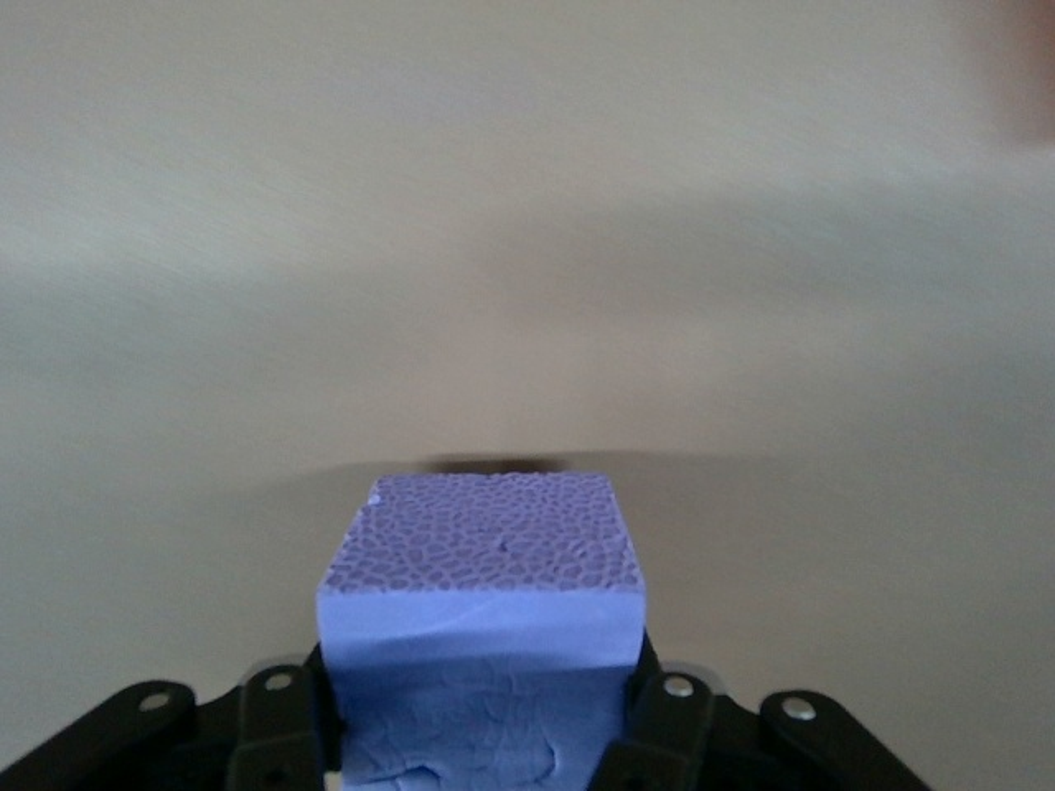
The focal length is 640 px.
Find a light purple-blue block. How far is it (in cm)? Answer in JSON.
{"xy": [482, 597], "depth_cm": 11.5}
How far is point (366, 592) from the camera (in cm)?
11.3
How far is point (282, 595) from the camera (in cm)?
19.3
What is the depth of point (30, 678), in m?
0.197
